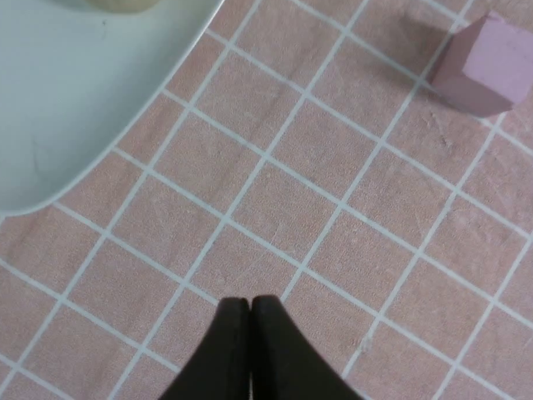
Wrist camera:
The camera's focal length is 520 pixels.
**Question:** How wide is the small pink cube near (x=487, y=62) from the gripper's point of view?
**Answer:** 5.0 centimetres

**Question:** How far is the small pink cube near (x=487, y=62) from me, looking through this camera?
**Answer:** 25.5 centimetres

